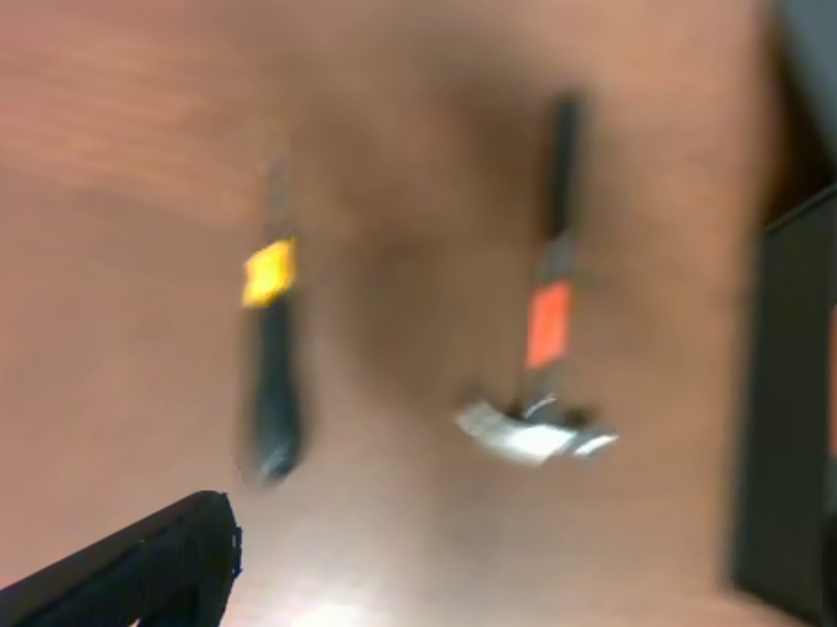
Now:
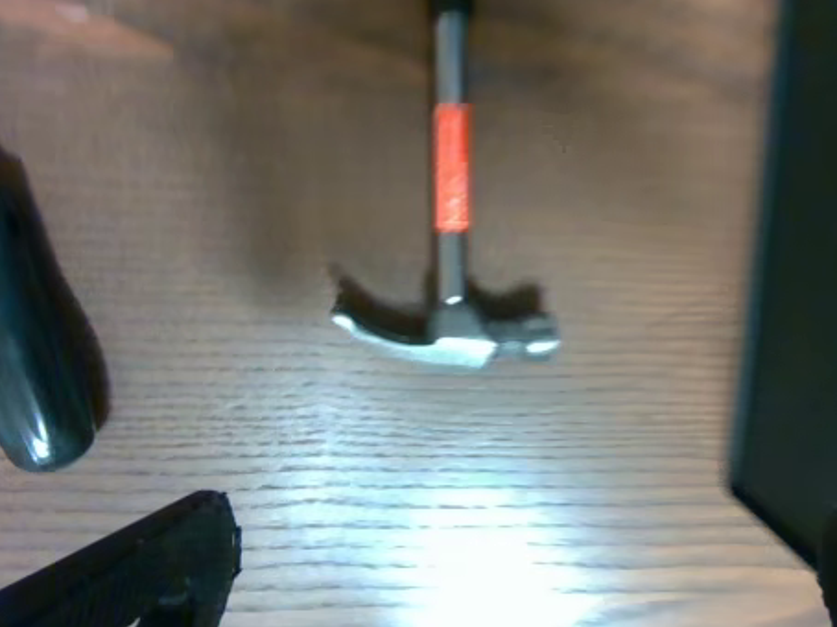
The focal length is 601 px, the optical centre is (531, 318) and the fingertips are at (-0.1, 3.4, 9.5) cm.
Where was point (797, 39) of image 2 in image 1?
[767, 270]
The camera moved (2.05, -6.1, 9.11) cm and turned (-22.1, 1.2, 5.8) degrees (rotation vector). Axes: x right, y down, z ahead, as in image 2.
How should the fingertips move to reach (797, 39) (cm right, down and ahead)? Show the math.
Match in image 1: (767, 270)
Lens distortion: too large to triangulate
Depth by eye: about 18.9 cm
Right of the camera: about 8.5 cm
Down from the camera: about -8.9 cm
Offset = (right, down, depth) - fingertips = (8.5, -8.9, 18.9) - (-0.1, 3.4, 9.5) = (8.6, -12.3, 9.4) cm
Is that point where the fingertips would close? no
